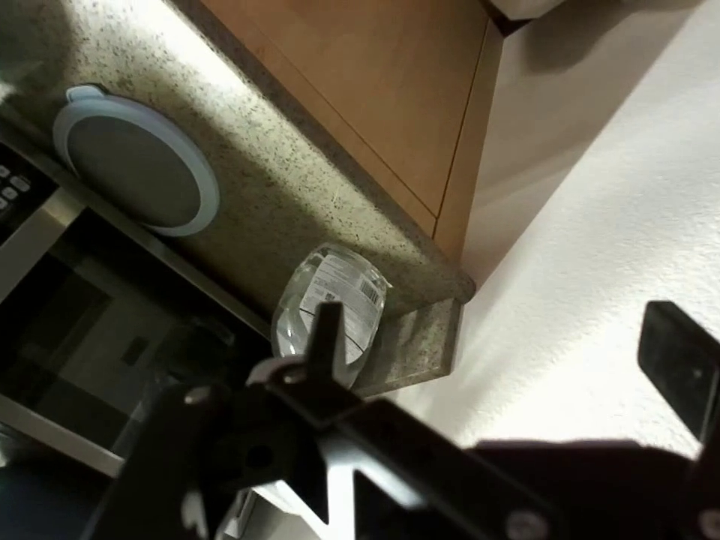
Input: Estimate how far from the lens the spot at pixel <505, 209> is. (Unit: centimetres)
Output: 74.0cm
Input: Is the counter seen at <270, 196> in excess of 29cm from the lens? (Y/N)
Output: Y
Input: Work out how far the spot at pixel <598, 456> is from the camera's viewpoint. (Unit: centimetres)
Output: 9.1cm
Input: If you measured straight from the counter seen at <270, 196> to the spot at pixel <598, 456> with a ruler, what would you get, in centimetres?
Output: 56.5cm
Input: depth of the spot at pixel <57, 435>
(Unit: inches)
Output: 24.6in
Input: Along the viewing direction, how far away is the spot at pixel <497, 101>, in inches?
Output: 38.6in
